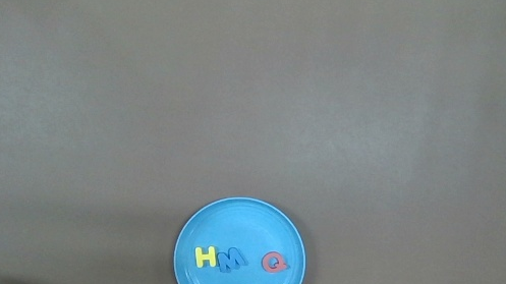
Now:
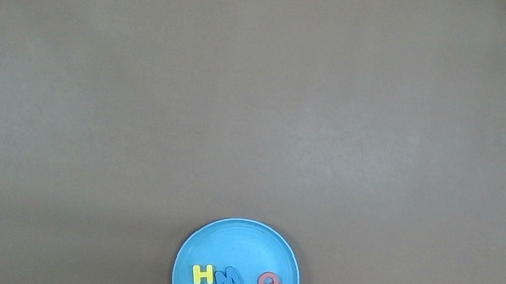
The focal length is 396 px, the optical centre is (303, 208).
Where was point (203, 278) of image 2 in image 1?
[205, 261]
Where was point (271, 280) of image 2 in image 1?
[276, 260]
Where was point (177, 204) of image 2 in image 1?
[176, 185]
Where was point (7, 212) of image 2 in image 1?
[2, 200]
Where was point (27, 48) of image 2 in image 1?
[10, 27]
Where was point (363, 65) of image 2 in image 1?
[365, 31]
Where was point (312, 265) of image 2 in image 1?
[317, 243]
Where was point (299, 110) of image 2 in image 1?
[298, 81]
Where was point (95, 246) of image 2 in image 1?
[93, 232]
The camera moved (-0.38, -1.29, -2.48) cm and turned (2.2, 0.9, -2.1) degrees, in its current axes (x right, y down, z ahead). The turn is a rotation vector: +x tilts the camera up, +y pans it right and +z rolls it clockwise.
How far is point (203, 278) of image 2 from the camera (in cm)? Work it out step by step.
Match in image 1: (205, 261)
Lens distortion: small
Without the rotation = (205, 261) rotated by (-2.2, -0.9, 2.1) degrees = (196, 273)
Shift in x = 196 - 203 = -7 px, too small to triangulate
Depth by eye ~ 62.5 cm
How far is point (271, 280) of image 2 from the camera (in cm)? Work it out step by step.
Match in image 1: (276, 260)
Lens distortion: small
Without the rotation = (276, 260) rotated by (-2.2, -0.9, 2.1) degrees = (267, 274)
Shift in y = 274 - 280 = -6 px, too small to triangulate
Depth by eye ~ 63.4 cm
